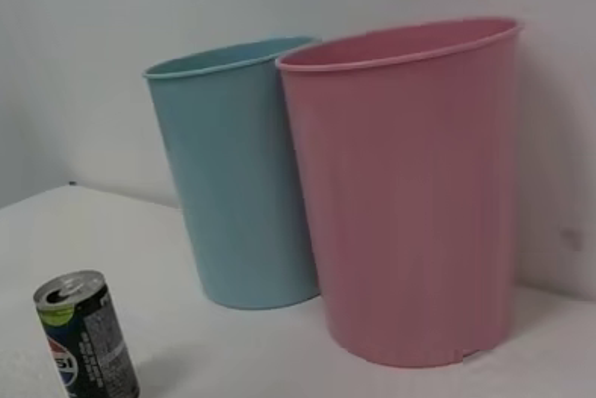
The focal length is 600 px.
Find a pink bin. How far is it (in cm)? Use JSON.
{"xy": [407, 170], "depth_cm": 37.3}
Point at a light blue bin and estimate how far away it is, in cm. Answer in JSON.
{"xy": [226, 133], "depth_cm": 48.2}
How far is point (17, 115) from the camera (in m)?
1.191
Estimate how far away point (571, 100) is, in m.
0.428
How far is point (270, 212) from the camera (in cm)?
51.0
